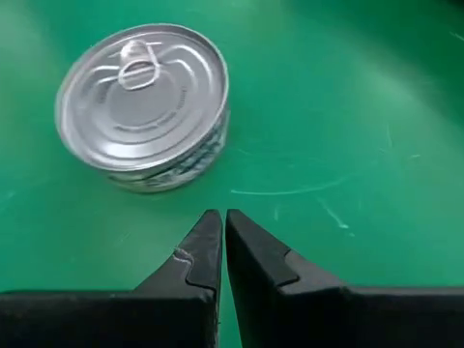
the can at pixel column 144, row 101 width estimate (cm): 8
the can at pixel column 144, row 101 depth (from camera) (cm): 15
